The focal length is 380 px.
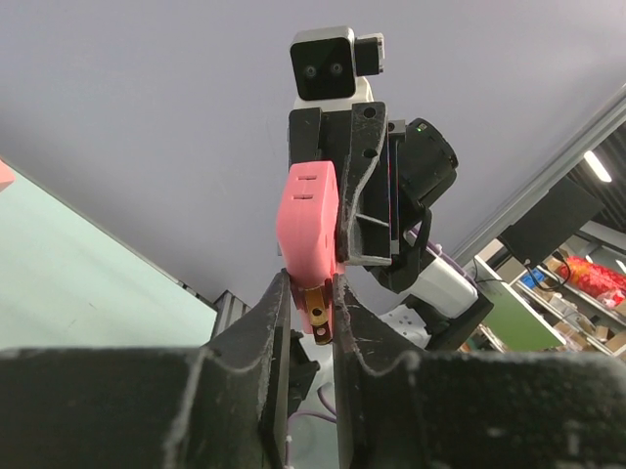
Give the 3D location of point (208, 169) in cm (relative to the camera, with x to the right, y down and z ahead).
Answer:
(-19.2, -12.2, 68.2)

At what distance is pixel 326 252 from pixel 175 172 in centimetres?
60.7

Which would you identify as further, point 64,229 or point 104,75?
point 104,75

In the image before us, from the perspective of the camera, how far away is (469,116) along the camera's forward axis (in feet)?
2.291

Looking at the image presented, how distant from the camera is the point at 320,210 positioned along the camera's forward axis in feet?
0.444

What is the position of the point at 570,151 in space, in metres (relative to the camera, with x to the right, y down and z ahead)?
(0.494, -0.166, 0.734)

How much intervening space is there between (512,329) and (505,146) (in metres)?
0.479

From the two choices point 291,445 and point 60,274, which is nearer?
point 60,274

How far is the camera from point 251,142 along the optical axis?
673 millimetres

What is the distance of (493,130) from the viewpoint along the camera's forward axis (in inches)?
28.09

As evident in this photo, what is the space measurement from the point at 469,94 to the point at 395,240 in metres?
0.551

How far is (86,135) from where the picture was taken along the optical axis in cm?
63.7

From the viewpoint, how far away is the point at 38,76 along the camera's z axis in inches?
23.57

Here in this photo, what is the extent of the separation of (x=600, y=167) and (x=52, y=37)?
3948mm

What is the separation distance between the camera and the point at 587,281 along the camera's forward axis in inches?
126.43

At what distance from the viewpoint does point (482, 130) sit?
2.333 feet

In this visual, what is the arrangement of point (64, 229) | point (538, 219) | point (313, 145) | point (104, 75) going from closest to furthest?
1. point (313, 145)
2. point (64, 229)
3. point (104, 75)
4. point (538, 219)

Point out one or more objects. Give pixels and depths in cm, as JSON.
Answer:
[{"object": "plug", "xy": [308, 220], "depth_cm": 13.3}, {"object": "brass prong", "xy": [320, 311], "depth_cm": 15.2}]
